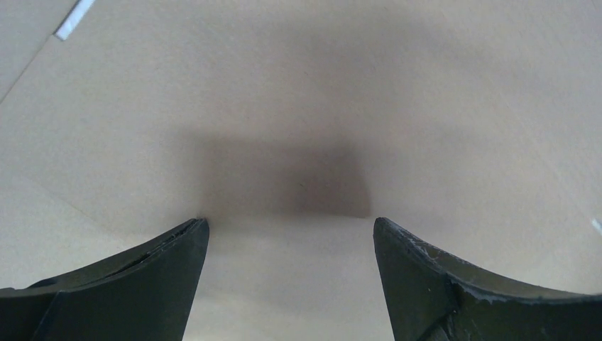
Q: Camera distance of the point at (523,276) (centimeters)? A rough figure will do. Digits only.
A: 18
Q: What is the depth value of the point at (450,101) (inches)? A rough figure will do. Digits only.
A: 6
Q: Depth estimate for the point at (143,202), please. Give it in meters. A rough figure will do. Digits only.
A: 0.15
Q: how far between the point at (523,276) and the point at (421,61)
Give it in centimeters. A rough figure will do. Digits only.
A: 15
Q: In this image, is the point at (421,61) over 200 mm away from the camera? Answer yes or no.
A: No
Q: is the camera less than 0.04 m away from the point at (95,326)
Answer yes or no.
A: No
